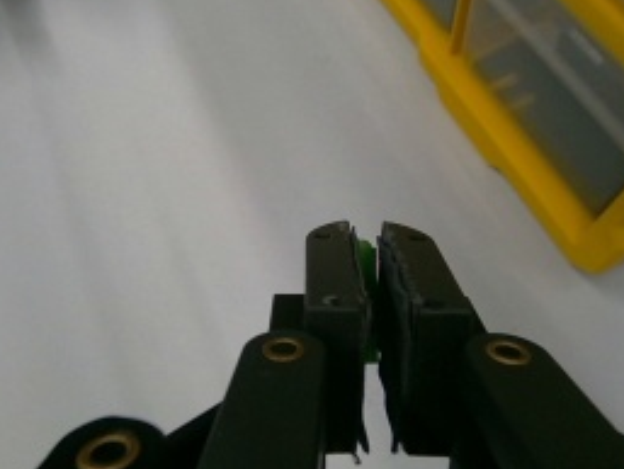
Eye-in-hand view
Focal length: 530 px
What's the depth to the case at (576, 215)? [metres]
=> 0.242 m.
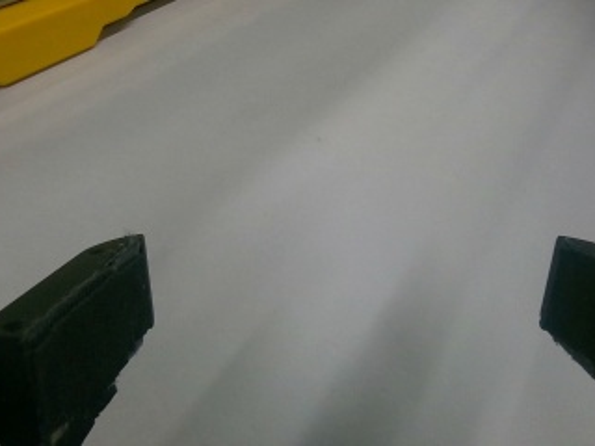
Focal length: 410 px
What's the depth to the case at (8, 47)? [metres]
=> 0.183 m.
